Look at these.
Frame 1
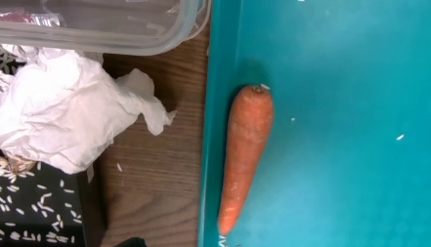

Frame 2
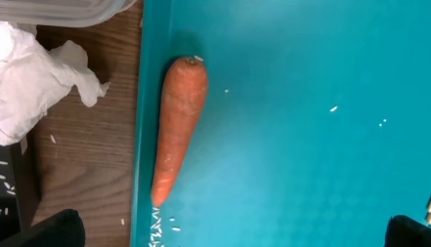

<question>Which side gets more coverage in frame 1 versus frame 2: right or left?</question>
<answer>left</answer>
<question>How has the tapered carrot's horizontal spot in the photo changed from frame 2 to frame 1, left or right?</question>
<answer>right</answer>
